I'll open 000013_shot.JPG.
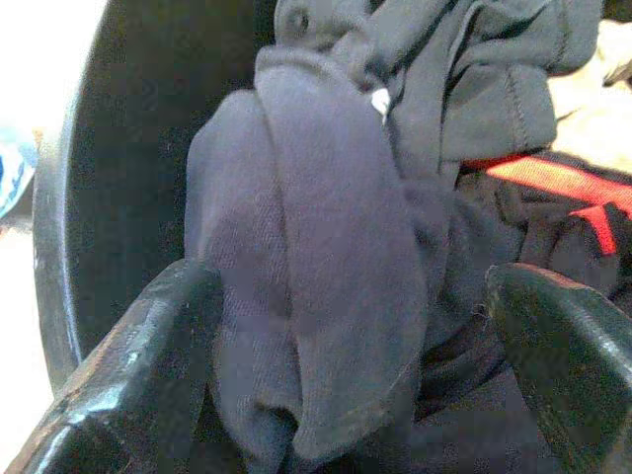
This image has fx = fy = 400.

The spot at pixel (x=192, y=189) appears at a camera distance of fourteen centimetres.
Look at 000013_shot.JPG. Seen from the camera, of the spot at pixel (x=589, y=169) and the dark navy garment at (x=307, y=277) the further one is the spot at pixel (x=589, y=169).
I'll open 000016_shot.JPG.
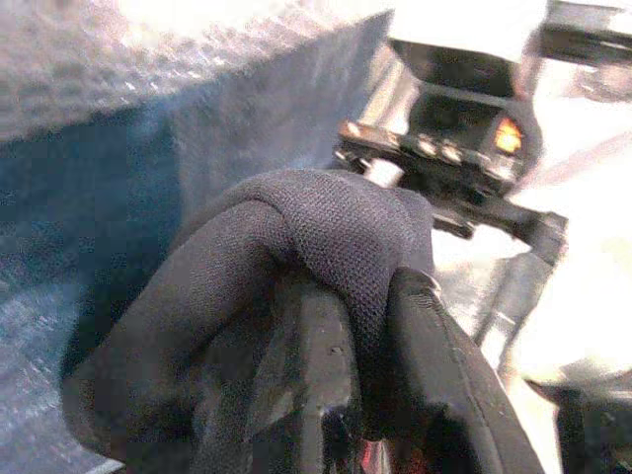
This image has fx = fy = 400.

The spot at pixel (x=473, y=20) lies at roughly eleven centimetres from the camera.
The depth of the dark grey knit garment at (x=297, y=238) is eight centimetres.
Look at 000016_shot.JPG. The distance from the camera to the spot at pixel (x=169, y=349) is eleven centimetres.
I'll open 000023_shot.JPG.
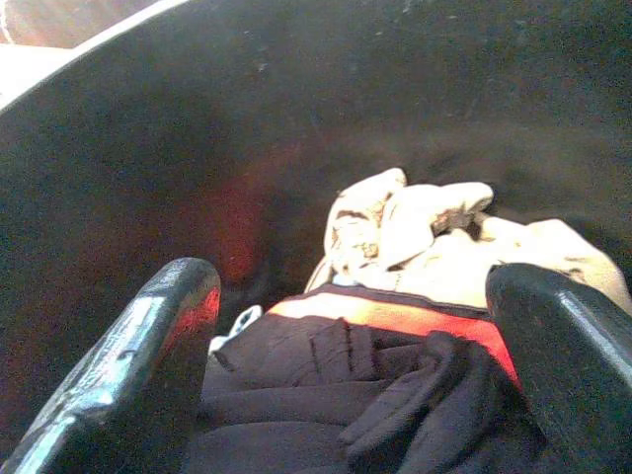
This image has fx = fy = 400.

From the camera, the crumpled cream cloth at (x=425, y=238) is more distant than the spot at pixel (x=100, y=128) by four centimetres.
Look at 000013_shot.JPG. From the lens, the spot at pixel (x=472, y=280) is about seventeen centimetres away.
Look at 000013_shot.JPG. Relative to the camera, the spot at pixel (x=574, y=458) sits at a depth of seven centimetres.
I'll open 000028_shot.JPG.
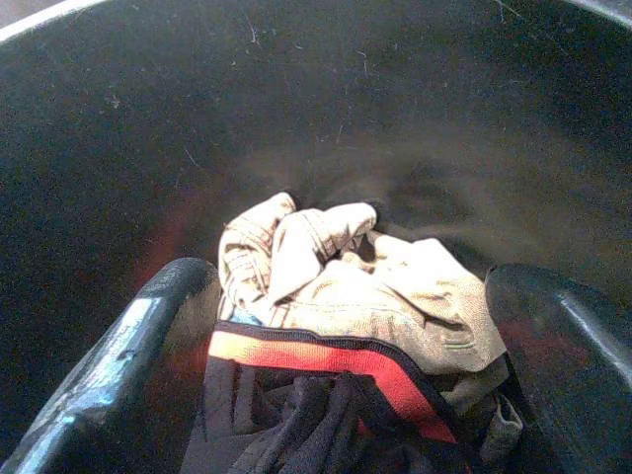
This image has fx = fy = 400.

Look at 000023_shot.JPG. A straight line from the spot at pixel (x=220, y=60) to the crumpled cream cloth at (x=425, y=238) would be fifteen centimetres long.
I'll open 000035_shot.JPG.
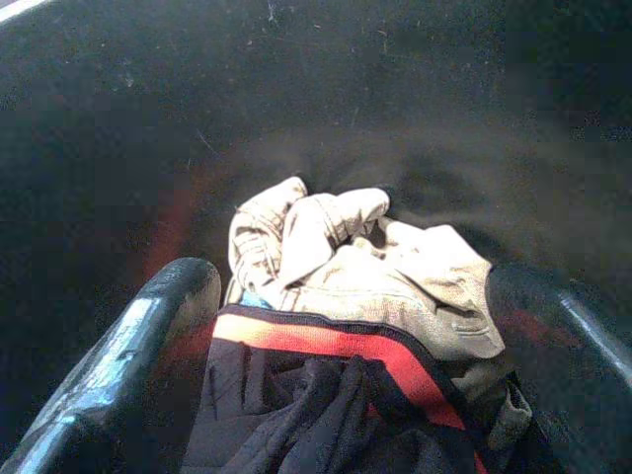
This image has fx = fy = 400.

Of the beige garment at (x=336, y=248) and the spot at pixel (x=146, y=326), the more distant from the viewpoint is the beige garment at (x=336, y=248).
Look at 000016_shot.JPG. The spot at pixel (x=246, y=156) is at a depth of twenty-nine centimetres.
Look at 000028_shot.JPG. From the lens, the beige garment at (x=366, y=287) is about twenty-three centimetres away.
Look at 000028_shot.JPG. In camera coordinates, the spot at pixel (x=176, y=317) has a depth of seven centimetres.
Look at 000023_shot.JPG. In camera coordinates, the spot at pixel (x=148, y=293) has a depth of eight centimetres.
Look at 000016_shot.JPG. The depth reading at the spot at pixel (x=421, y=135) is fifteen centimetres.
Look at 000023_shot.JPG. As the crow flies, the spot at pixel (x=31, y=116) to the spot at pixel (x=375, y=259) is nineteen centimetres.
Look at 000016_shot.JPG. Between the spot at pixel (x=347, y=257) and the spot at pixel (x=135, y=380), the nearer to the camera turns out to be the spot at pixel (x=347, y=257).
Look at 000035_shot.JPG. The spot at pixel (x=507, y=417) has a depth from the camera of twenty-one centimetres.
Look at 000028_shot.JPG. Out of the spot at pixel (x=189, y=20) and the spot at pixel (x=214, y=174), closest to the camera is the spot at pixel (x=189, y=20).
